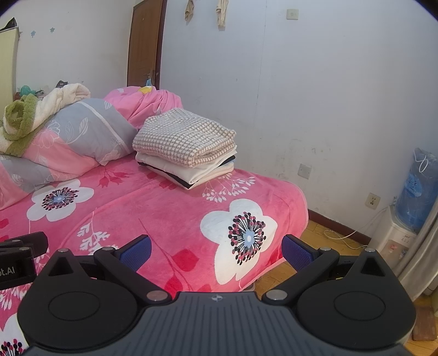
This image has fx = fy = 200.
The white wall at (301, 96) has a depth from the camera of 112.9 cm.
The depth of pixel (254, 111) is 138.8 cm.
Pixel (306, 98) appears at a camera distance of 111.3 cm.
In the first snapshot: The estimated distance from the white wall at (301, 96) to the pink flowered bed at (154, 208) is 112.6 cm.
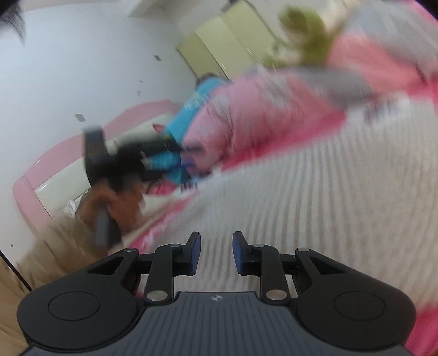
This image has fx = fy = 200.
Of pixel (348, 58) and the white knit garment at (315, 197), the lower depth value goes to the white knit garment at (315, 197).
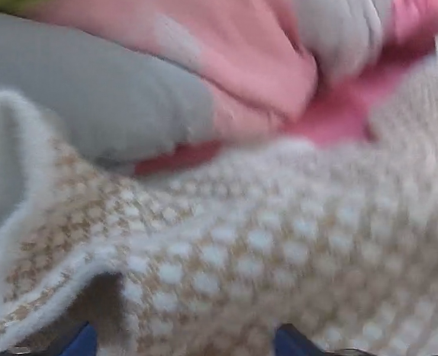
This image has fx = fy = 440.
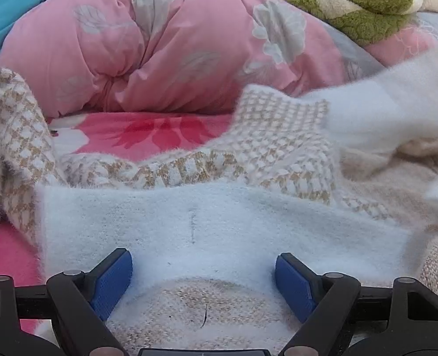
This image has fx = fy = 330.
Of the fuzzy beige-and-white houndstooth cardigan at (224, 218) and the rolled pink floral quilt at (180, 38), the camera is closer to the fuzzy beige-and-white houndstooth cardigan.
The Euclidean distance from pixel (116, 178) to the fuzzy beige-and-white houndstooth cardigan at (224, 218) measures 7.2 cm.
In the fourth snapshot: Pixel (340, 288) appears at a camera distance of 8.8 cm.
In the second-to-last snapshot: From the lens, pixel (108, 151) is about 25.0 cm away.
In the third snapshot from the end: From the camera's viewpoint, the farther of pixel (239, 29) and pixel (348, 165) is pixel (239, 29).
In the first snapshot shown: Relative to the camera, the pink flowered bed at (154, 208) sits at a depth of 51.3 cm.
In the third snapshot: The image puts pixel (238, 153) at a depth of 32.6 cm.
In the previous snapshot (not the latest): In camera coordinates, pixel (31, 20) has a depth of 21.9 cm.
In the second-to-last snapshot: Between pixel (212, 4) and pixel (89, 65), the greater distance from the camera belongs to pixel (212, 4).
